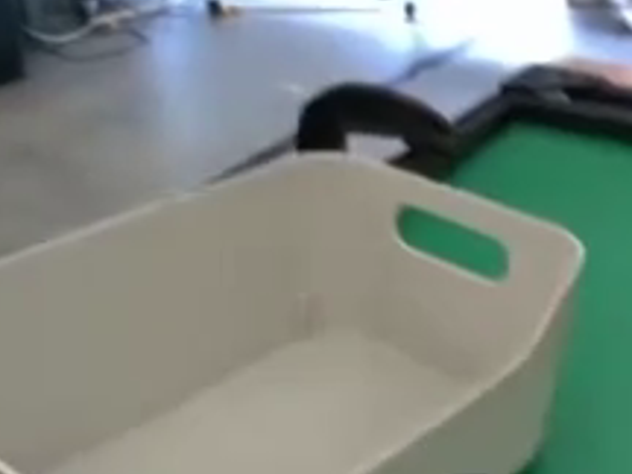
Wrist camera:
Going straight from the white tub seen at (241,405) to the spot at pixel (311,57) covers 133.9 inches.
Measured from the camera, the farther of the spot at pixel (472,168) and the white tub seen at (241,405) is the spot at pixel (472,168).
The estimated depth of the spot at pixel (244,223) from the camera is 16.2 inches.
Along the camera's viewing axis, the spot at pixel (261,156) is 113.1 inches out.
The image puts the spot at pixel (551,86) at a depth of 27.3 inches.
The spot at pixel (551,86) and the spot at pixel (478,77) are 108.8 inches apart.
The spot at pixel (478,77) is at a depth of 133.4 inches.
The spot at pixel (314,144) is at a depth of 24.4 inches.
